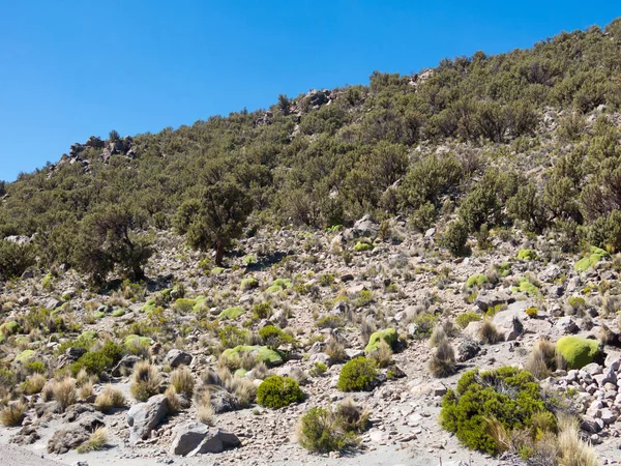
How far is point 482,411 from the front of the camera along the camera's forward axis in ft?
18.7

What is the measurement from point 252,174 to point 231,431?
103 ft

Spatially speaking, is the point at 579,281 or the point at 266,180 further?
the point at 266,180

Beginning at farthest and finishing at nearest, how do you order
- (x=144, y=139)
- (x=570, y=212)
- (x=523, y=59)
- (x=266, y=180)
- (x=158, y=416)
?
(x=144, y=139), (x=523, y=59), (x=266, y=180), (x=570, y=212), (x=158, y=416)

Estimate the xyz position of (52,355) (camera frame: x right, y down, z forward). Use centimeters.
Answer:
(-791, 375, 1212)

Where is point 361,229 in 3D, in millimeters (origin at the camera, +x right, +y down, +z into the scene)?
(2629, -186, 20312)

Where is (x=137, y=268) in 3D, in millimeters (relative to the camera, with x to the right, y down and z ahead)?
(-9007, 1855, 20562)

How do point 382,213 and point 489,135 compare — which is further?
point 489,135

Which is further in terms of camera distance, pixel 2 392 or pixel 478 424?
pixel 2 392

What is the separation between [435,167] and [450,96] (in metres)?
21.0

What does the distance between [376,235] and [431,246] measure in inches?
131

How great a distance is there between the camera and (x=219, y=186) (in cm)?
2241

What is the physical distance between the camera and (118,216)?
72.4ft

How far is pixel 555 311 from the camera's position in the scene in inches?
381

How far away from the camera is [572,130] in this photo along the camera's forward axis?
78.7 feet

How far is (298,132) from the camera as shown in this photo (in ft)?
166

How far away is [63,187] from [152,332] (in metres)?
44.2

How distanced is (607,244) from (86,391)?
605 inches

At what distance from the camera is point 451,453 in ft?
18.1

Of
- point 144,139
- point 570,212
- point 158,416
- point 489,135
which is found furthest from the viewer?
point 144,139

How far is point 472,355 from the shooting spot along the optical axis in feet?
28.1

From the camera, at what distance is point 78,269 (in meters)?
21.0

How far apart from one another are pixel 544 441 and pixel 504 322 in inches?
192
